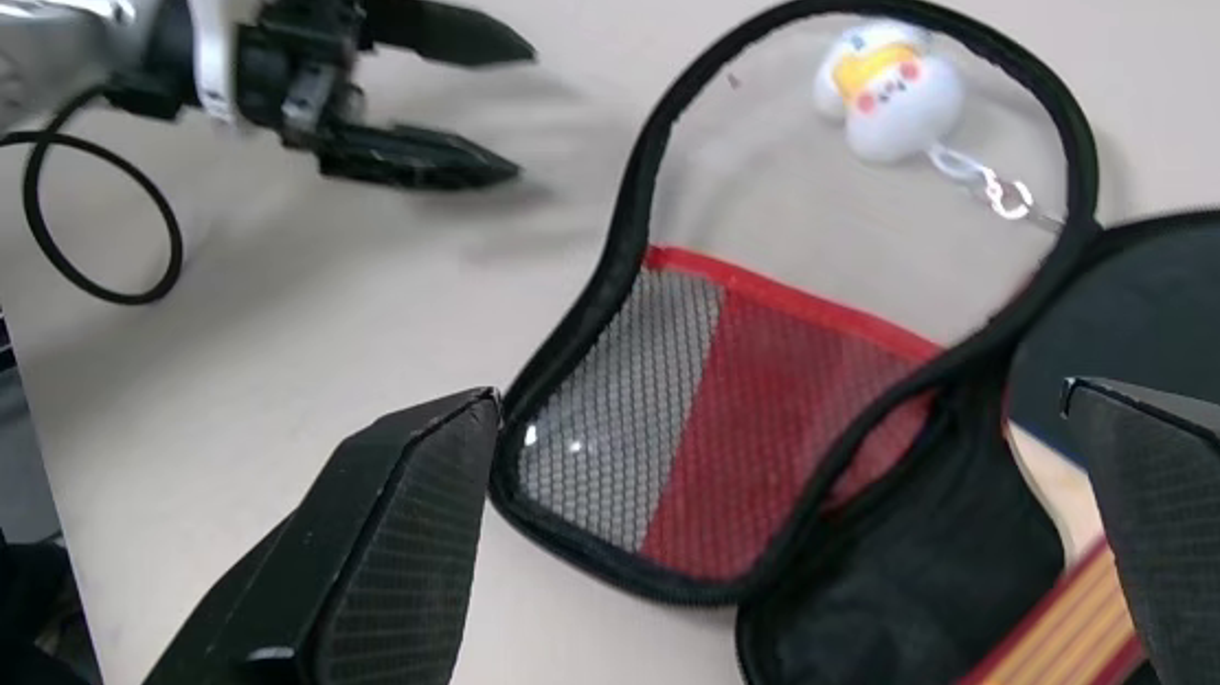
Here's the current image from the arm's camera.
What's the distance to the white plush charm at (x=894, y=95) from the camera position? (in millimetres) about 363 mm
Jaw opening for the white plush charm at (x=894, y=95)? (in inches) about 2.5 in
